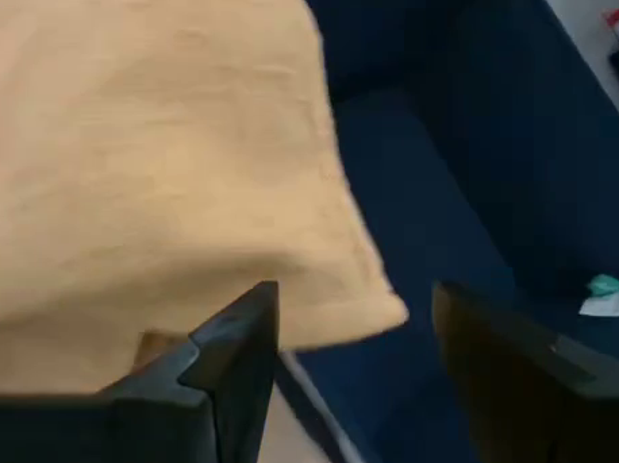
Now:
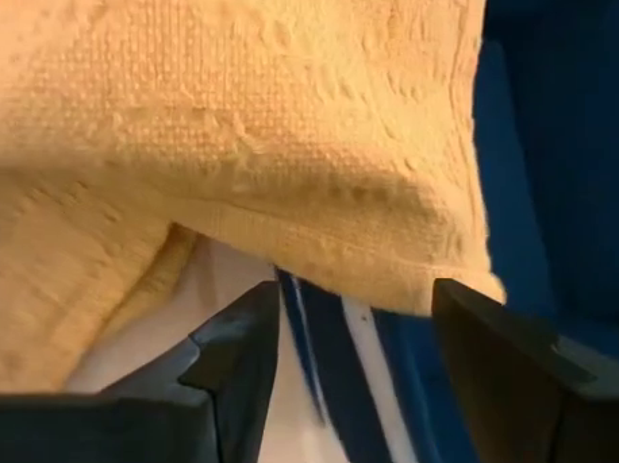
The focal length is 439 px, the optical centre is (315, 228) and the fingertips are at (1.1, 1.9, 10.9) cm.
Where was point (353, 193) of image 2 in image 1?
[238, 273]
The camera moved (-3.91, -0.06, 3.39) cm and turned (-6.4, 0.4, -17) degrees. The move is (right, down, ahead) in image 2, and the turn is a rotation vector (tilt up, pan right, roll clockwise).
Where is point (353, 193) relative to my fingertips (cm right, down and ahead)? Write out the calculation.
Same point in image 1: (238, 273)
Lens distortion: small
Without the rotation = (238, 273) rotated by (6.4, -0.4, 17) degrees = (232, 200)
Shift in x = 232 - 353 = -121 px
Pixels from centre = 232 - 315 = -83 px
Depth = (focal length * move right - pixels from centre * move ahead) / shift = (439 * (-3.91) - (-83) * 3.39) / (-121) = (-1716.49 - (-281.37)) / (-121) = -1435.12 / (-121) = 11.9 cm
Right of the camera = (x - centre x) * depth / focal length = (353 - 315) * 11.9 / 439 = 1.0 cm
Down from the camera = (y - centre y) * depth / focal length = (193 - 228) * 11.9 / 439 = -0.9 cm
From the fingertips = (right, down, depth) - fingertips = (1.0, -0.9, 11.9) - (1.1, 1.9, 10.9) = (-0.1, -2.8, 1.0) cm
Between the fingers? no
